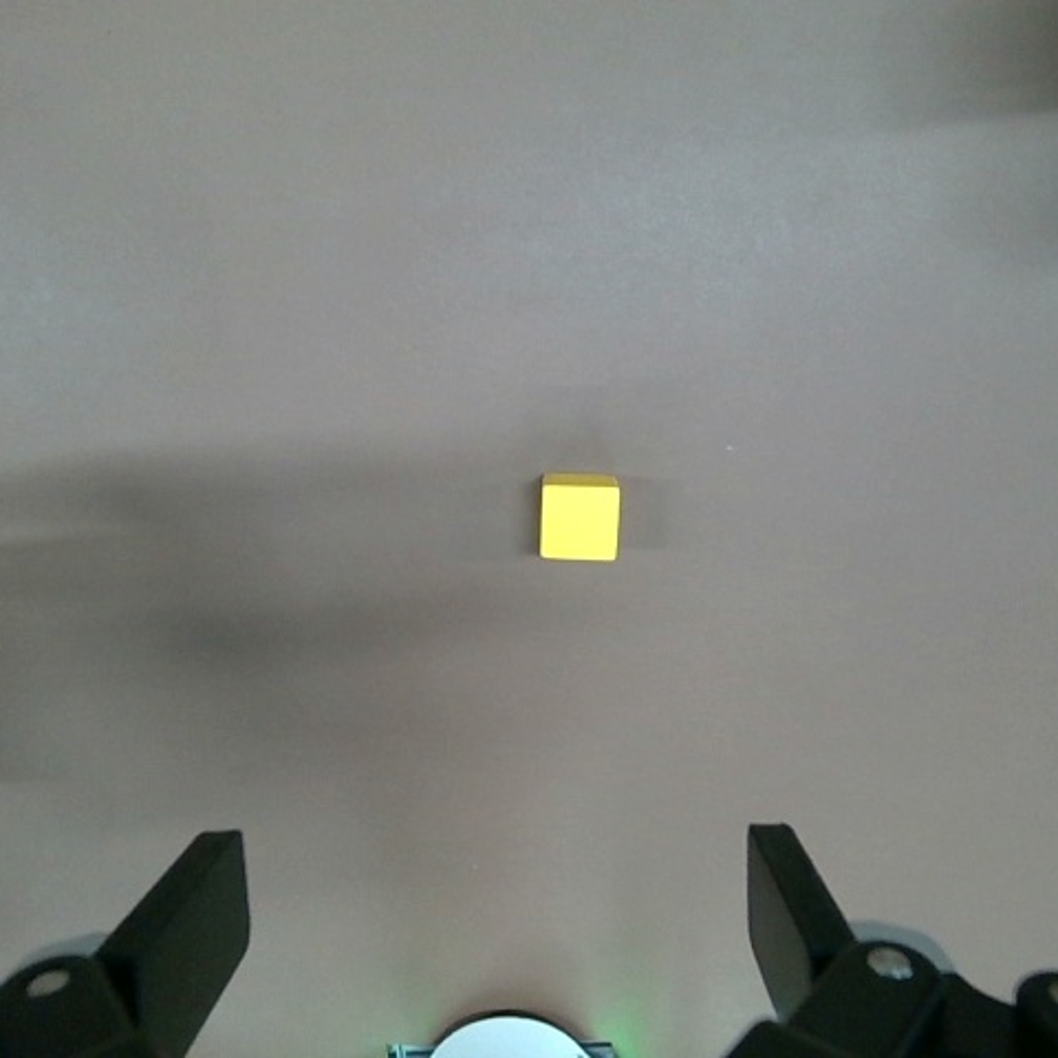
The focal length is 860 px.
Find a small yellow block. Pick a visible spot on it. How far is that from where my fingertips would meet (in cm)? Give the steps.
Where the fingertips would meet: pixel (498, 843), depth ≈ 16.4 cm
Small yellow block: pixel (576, 523), depth ≈ 55.0 cm
Ahead = object depth - fingertip depth = 55.0 - 16.4 = 38.6 cm
Right of the fingertips ≈ 2.5 cm
Down from the fingertips ≈ -6.6 cm
Distance = √(ahead² + right² + down²) = √(38.6² + 2.5² + (-6.6)²) = 39.2 cm
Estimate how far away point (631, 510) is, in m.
0.598
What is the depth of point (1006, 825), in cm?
65.6
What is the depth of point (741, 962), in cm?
68.6
